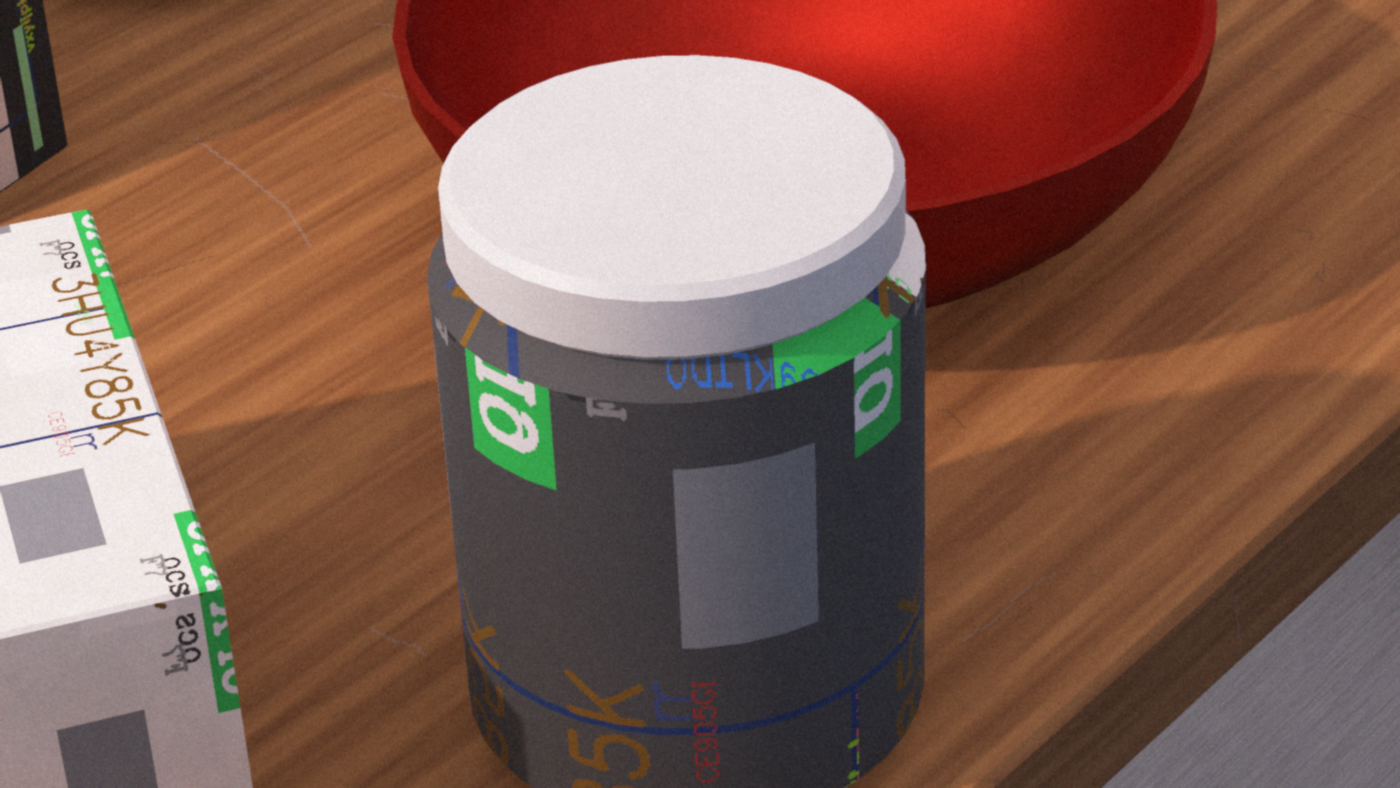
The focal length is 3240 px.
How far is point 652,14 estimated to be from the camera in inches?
32.23

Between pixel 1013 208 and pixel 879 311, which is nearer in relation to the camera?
pixel 879 311

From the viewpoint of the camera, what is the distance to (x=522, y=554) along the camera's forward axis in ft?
1.868

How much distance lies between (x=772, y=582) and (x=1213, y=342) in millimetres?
197

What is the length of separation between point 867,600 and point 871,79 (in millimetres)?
263

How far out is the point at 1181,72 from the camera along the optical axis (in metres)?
0.747

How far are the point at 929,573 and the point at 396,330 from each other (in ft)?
0.495

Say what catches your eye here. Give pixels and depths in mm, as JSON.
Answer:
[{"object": "jar", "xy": [684, 427], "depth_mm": 541}]

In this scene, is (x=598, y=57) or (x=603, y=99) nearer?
(x=603, y=99)

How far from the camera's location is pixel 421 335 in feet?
2.428

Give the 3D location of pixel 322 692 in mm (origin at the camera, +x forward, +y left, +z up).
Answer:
(637, 74, -59)

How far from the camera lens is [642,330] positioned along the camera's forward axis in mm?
534

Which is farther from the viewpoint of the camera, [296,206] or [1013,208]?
[296,206]

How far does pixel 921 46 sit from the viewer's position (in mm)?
816

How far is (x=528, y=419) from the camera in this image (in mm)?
550

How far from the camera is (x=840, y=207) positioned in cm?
54.9

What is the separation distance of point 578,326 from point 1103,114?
0.268 meters

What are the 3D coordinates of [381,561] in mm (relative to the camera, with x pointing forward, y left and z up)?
(671, 66, -35)
